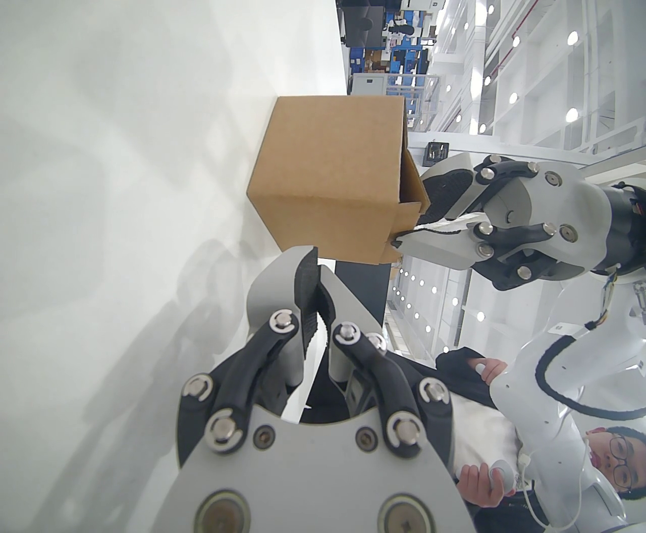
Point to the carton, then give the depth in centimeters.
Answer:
[329,176], 12.8 centimeters

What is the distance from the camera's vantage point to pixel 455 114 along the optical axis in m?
5.76

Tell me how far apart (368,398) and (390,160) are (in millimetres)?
115

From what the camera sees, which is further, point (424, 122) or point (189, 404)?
point (424, 122)

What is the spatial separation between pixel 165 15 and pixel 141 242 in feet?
0.23

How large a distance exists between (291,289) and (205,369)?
0.06 metres

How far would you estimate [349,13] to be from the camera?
3172 mm

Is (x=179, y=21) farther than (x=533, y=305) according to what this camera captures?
No

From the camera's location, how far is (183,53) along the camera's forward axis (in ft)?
0.25

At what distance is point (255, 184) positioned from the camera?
0.13 m

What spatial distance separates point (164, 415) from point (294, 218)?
0.367 feet

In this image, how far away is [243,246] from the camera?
13.4 cm

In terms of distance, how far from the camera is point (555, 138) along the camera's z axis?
359.0 cm

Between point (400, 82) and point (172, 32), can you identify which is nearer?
point (172, 32)

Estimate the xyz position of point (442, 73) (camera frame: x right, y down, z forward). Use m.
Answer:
(3.005, -4.623, 5.387)

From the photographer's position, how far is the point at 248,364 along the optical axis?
0.07 m

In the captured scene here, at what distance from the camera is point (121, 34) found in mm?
54

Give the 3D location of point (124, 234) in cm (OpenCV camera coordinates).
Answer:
(-5.2, -1.0, 6.4)
